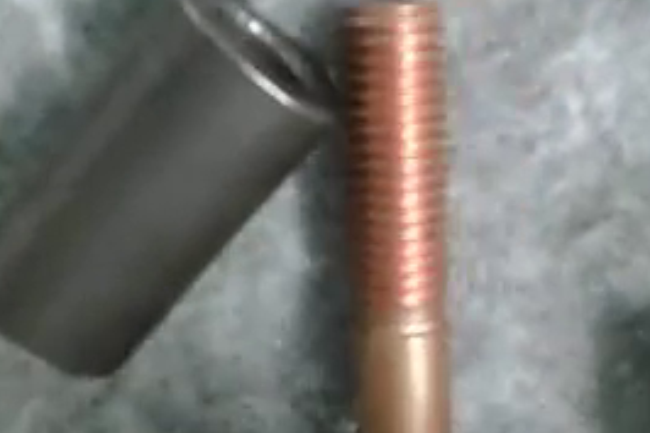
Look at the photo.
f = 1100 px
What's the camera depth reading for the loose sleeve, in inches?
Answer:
Its depth is about 4 in.
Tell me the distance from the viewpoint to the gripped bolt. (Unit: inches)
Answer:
4 in.
